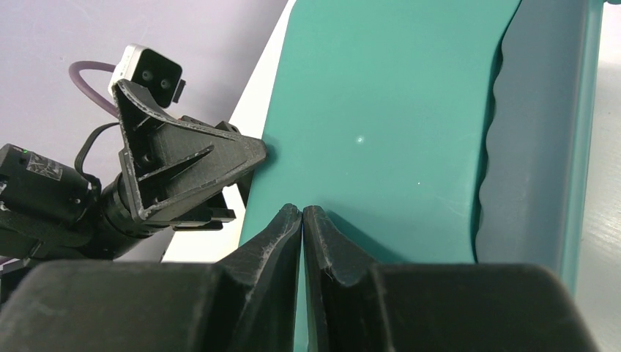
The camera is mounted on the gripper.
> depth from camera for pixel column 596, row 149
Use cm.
Roughly 20.5 centimeters.
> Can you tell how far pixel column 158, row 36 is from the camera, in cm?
Roughly 44.9 centimeters.
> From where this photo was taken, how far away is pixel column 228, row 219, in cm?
Roughly 26.2 centimeters.
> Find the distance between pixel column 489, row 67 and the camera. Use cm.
Roughly 13.0 centimeters.
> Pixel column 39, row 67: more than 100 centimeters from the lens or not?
No.
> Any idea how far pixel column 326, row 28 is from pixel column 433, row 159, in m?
Roughly 0.098 meters.
